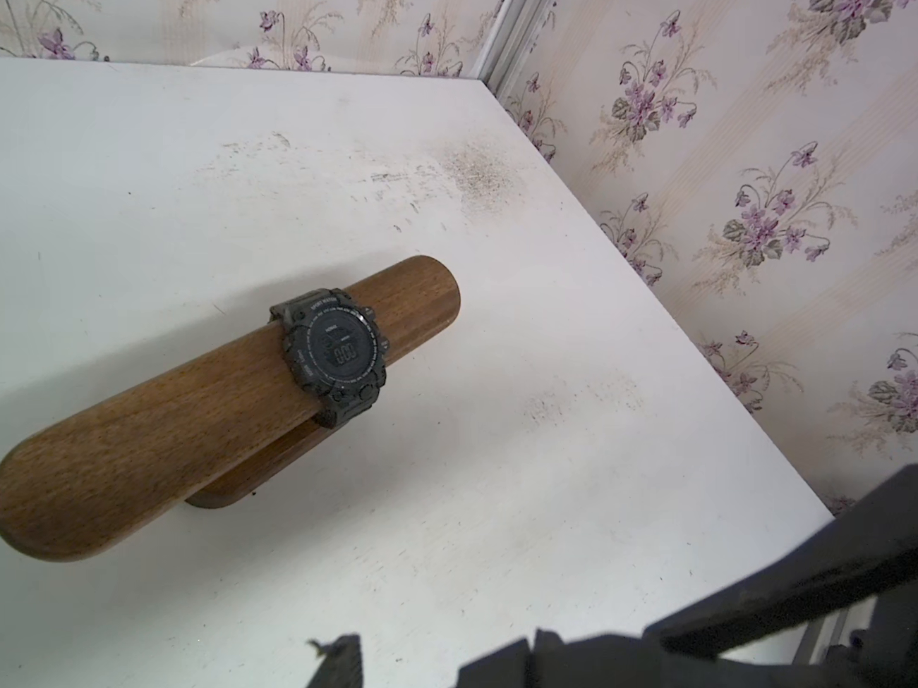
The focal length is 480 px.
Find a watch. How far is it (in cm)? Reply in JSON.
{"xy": [336, 356], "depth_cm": 24.3}
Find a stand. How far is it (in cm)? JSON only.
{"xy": [190, 417], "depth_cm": 20.9}
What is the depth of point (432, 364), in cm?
38.9
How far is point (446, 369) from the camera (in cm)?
39.3
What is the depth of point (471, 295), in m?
0.451
